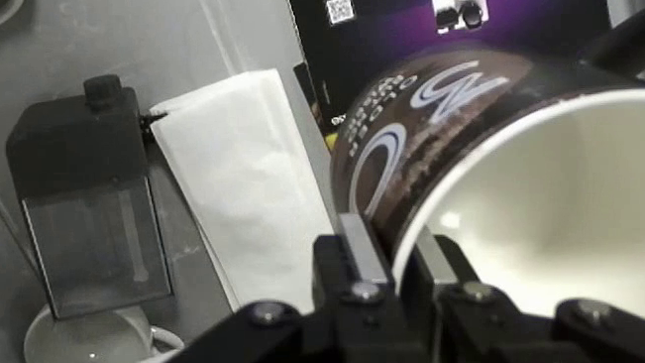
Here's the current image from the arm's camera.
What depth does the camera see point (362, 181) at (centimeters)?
approx. 18.7 centimeters
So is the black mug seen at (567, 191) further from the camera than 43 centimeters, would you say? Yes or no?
no
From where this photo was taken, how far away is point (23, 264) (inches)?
approx. 21.1 inches
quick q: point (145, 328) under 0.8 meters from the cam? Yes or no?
yes
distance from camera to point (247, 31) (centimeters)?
approx. 48.3 centimeters
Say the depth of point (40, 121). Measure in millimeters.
approx. 431 millimeters
